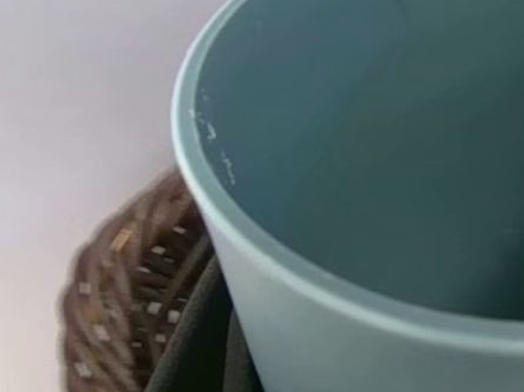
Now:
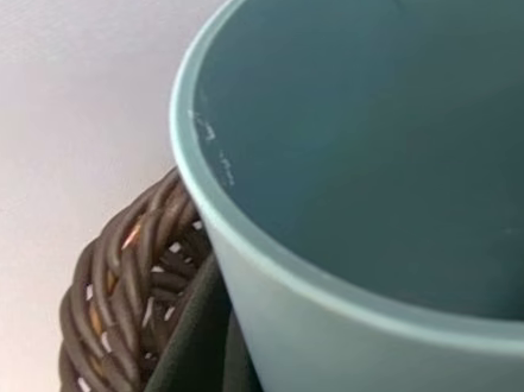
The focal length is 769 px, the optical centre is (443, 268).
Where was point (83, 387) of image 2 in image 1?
[81, 371]
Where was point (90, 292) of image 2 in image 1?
[85, 288]
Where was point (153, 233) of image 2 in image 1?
[143, 234]
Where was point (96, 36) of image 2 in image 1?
[93, 67]
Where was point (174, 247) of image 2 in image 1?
[157, 249]
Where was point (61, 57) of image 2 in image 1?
[61, 85]
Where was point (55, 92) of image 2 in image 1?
[54, 114]
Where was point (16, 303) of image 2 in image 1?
[4, 298]
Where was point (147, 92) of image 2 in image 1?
[135, 113]
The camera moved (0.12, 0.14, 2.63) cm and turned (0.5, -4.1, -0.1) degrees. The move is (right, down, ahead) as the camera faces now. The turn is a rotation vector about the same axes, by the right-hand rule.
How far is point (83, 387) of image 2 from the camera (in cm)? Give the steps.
Same point in image 1: (81, 371)
Lens distortion: small
Corrected for the turn = (81, 371) rotated by (-0.5, 4.1, 0.1) degrees = (146, 374)
Parallax in x = 146 - 83 = 63 px
Pixels from centre = 146 - 443 = -297 px
Depth = (focal length · move right - pixels from centre · move ahead) / parallax = (769 · 0.12 - (-297) · 2.63) / 63 = (92.28 - (-781.11)) / 63 = 873.39 / 63 = 13.9 cm
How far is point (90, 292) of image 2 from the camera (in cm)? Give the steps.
Same point in image 1: (85, 288)
Lens distortion: small
Corrected for the turn = (85, 288) rotated by (-0.5, 4.1, 0.1) degrees = (150, 293)
Parallax in x = 150 - 90 = 60 px
Pixels from centre = 150 - 443 = -293 px
Depth = (focal length · move right - pixels from centre · move ahead) / parallax = (769 · 0.12 - (-293) · 2.63) / 60 = (92.28 - (-770.59)) / 60 = 862.87 / 60 = 14.4 cm
